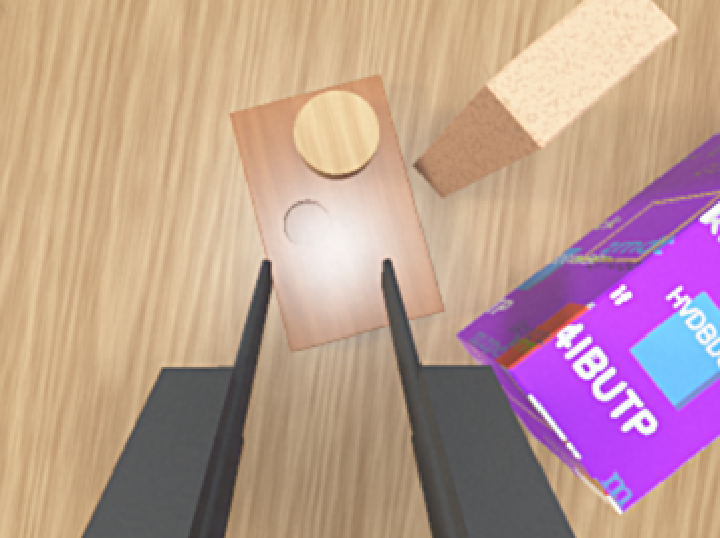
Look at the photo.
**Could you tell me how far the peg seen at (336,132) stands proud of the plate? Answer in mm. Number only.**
12

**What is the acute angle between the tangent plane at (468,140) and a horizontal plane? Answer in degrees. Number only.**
90

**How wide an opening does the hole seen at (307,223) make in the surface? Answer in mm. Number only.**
17

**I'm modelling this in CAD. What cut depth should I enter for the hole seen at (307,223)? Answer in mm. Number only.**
5

